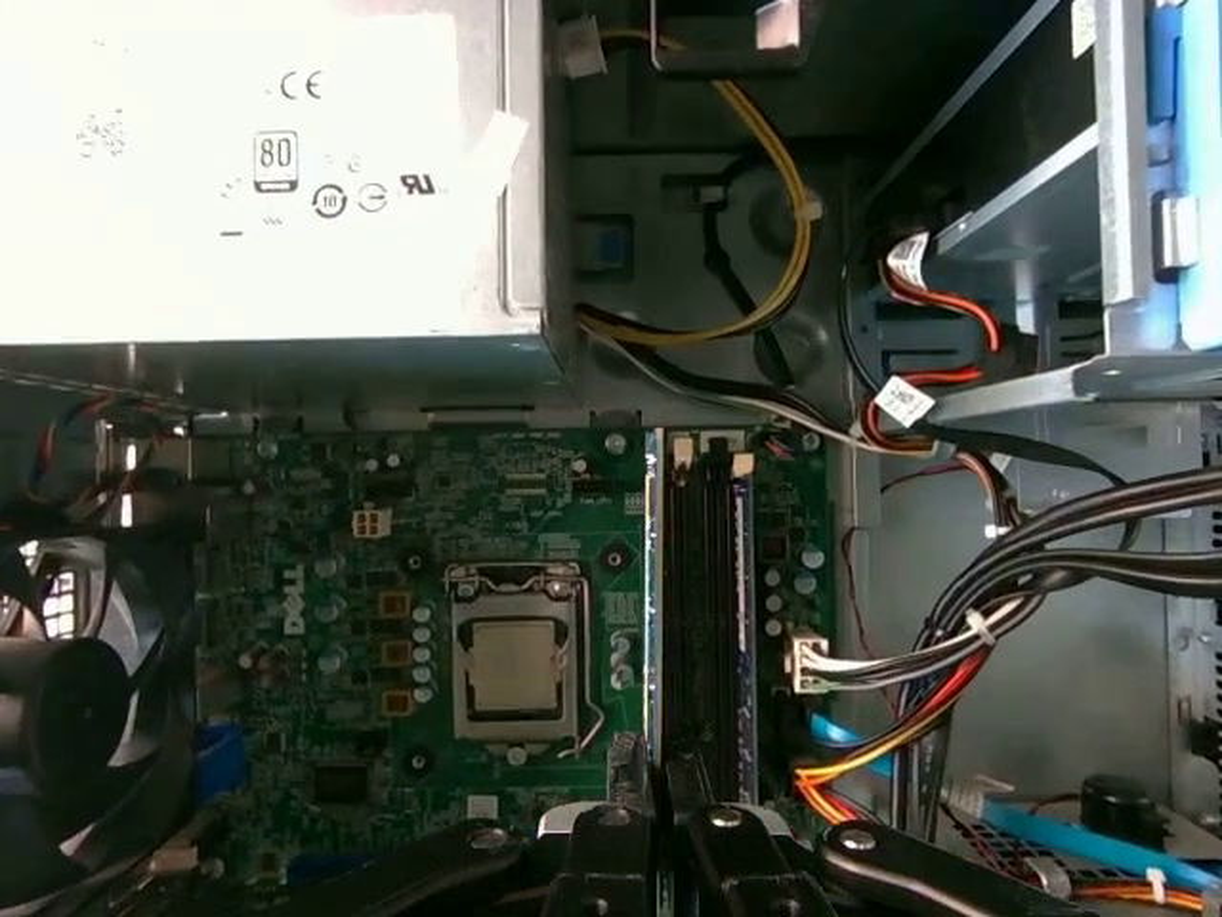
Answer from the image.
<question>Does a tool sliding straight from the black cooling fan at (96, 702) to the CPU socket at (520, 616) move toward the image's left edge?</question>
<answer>no</answer>
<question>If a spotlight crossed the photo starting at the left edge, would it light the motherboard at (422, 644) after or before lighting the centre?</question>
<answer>before</answer>
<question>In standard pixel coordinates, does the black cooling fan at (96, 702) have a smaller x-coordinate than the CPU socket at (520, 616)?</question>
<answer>yes</answer>
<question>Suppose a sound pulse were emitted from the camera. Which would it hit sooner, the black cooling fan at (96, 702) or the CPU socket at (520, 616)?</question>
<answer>the black cooling fan</answer>
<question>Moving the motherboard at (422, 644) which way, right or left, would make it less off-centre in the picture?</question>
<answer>right</answer>
